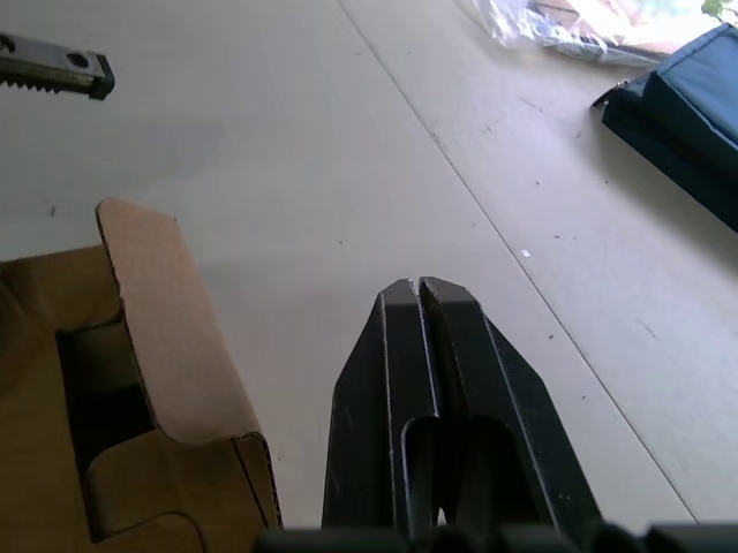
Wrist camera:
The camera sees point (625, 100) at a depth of 33.6 cm.
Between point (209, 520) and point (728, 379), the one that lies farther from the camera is point (728, 379).
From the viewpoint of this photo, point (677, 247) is 29.4 cm away.
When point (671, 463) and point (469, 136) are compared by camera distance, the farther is point (469, 136).
